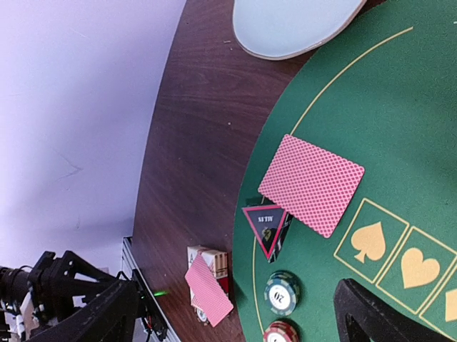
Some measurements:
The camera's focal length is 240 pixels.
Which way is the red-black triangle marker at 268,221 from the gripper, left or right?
Right
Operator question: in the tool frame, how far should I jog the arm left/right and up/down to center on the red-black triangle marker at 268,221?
Right by 33 millimeters and down by 50 millimeters
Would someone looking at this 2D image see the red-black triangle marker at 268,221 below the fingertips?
No
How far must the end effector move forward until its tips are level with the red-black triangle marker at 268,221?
126 millimeters
